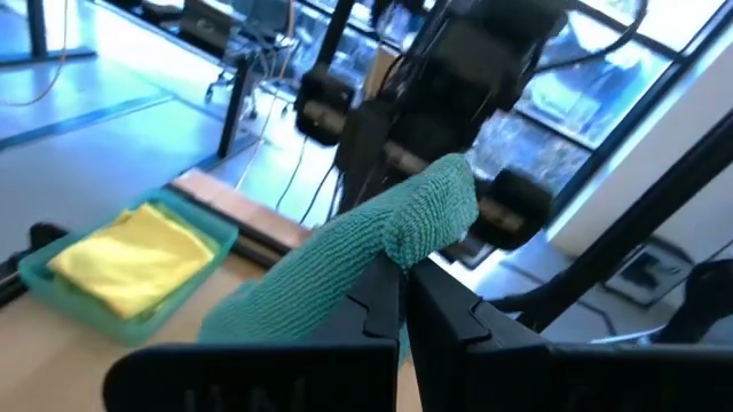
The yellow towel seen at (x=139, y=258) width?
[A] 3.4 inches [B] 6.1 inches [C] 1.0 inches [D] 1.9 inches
[B] 6.1 inches
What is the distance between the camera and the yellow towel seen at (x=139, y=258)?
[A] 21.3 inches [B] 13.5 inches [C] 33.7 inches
[A] 21.3 inches
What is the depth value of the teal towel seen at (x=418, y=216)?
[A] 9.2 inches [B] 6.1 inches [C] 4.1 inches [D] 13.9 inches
[C] 4.1 inches
